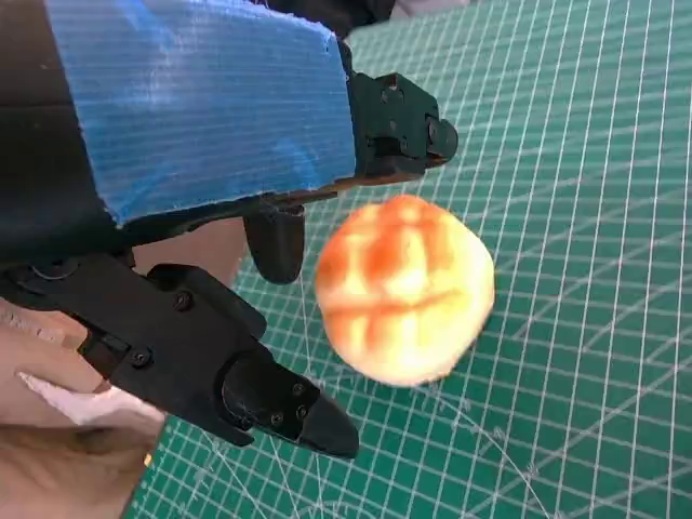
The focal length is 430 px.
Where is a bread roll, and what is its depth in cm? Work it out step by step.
Position in the image: (406, 288)
Opposite edges: (346, 362), (457, 218)
Size in the image = √((457 − 346)² + (362 − 218)²) = 182 px
True size ≈ 7.2 cm
Distance = focal length × true size / size in the image = 430 × 7.2 / 182 = 17.0 cm
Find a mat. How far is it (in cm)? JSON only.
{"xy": [583, 215], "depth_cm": 18.2}
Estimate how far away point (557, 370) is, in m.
0.158
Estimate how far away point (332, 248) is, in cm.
17.8
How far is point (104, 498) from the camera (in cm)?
61.5
